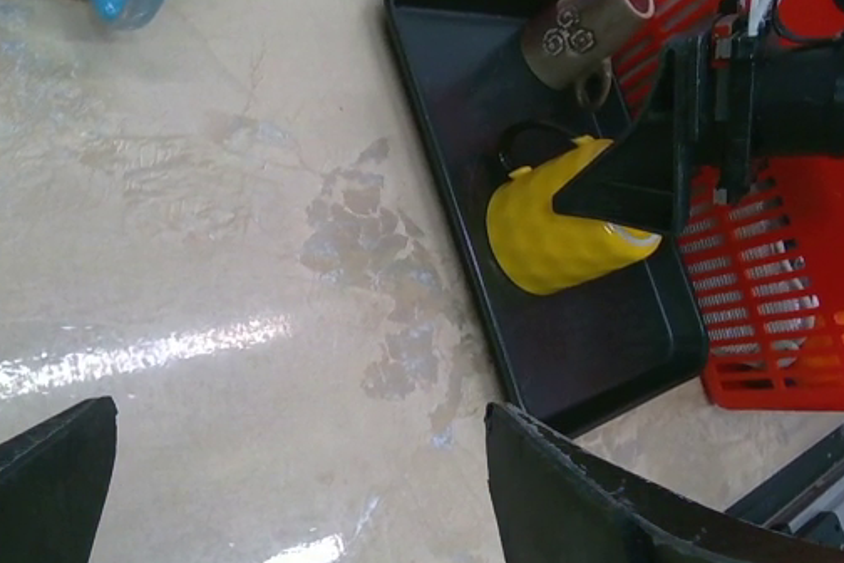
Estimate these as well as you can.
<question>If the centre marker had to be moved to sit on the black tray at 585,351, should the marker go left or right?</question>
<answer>right</answer>
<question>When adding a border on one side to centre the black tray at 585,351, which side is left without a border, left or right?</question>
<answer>left</answer>
